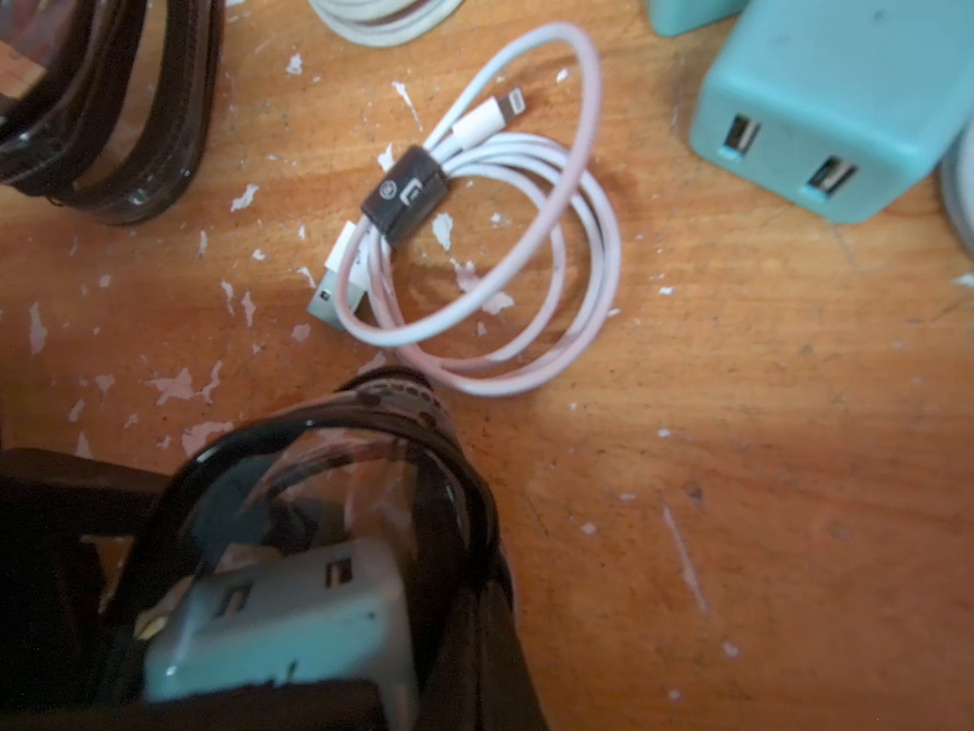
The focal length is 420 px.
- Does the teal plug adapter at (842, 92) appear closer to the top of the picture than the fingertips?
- Yes.
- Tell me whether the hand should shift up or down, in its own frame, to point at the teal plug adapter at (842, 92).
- Up.
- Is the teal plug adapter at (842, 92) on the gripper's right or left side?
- right
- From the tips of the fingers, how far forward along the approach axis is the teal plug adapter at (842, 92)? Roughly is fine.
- Roughly 0.02 m.
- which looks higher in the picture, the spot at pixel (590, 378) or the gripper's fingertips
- The spot at pixel (590, 378).
